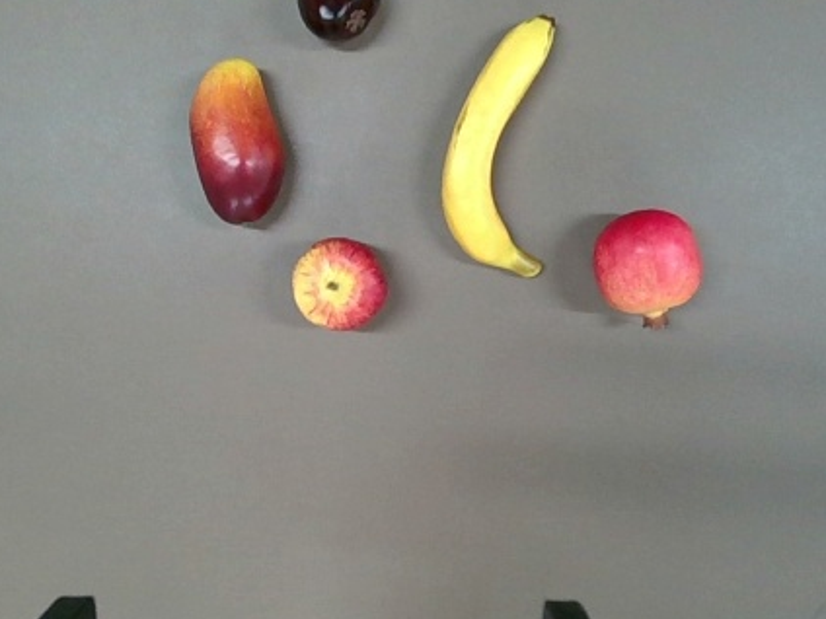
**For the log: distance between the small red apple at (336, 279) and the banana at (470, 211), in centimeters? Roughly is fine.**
Best guess: 11 cm.

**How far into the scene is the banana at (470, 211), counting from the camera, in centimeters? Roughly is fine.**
It's 56 cm away.

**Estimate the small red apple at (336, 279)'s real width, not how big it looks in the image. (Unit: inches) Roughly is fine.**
Best guess: 3 in.

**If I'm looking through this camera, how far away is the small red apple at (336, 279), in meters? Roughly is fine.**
Roughly 0.55 m.

